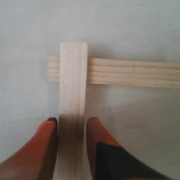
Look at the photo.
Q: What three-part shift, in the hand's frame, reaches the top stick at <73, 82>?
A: 0.0 cm to the left, 3.2 cm up, 0.3 cm forward
